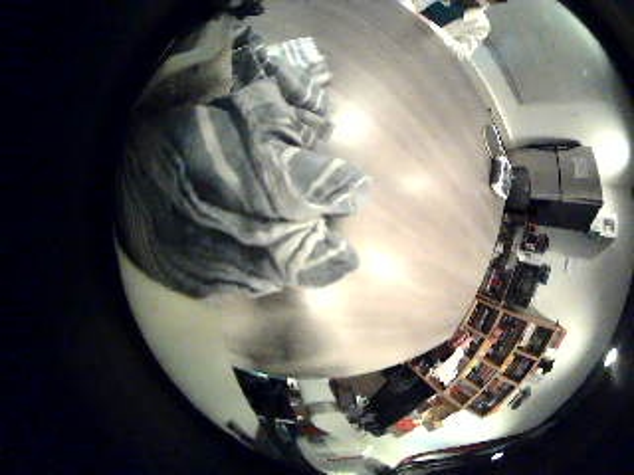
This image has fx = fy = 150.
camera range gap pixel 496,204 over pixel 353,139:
344 mm.
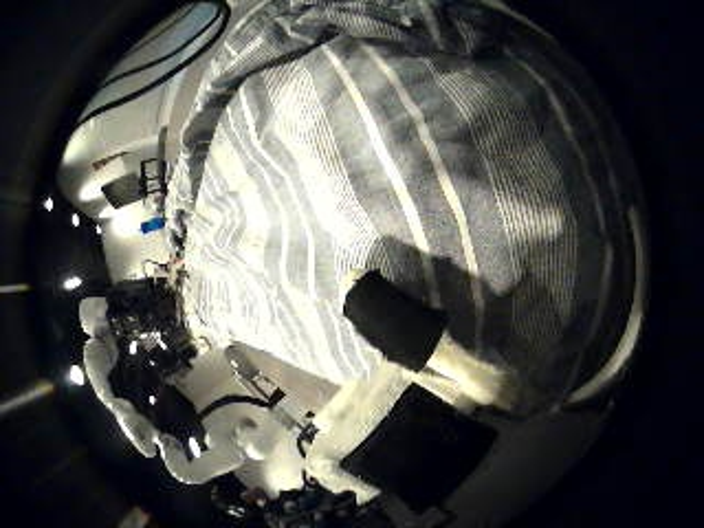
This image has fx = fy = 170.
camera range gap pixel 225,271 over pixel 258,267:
81 mm.
